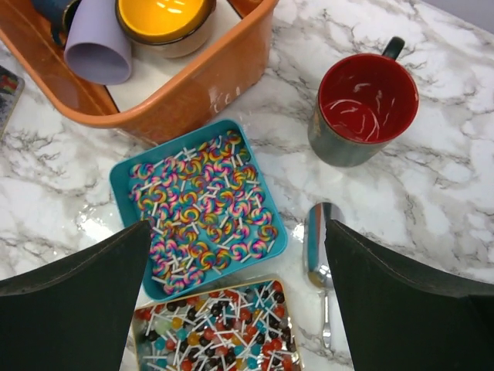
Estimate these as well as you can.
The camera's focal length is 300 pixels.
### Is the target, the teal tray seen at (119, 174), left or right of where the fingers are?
Confirmed: left.

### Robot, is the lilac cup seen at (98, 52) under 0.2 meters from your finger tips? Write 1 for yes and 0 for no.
0

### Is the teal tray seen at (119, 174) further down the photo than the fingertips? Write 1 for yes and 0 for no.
0.

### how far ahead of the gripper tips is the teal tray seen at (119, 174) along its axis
7.6 inches forward.

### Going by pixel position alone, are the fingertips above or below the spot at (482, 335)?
The fingertips appear above the spot at (482, 335) in the photo.

